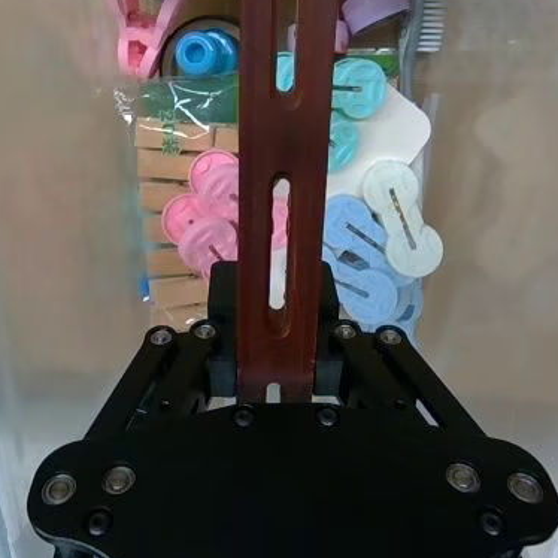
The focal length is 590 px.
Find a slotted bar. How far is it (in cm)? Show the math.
Pixel: (284, 127)
Opposite edges: (239, 129), (327, 131)
Apparent size = sqrt((327 - 239)^2 + (131 - 129)^2) = 88 px
Real size: about 1.9 cm
Depth = focal length * real size / apparent size = 590 * 1.9 / 88 = 12.7 cm
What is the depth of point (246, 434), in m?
0.119
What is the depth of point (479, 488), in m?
0.107
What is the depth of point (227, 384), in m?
0.153
